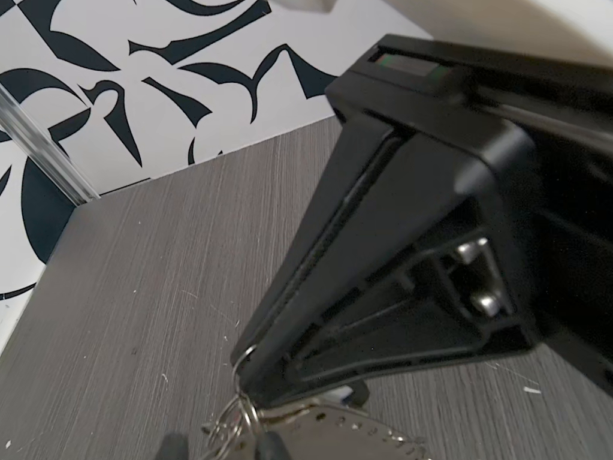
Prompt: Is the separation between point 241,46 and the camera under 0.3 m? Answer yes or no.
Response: no

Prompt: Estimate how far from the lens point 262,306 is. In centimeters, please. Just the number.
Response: 11.8

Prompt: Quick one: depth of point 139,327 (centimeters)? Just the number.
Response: 44.1

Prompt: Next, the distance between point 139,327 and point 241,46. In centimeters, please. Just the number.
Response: 39.7

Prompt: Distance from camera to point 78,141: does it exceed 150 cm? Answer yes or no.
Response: no

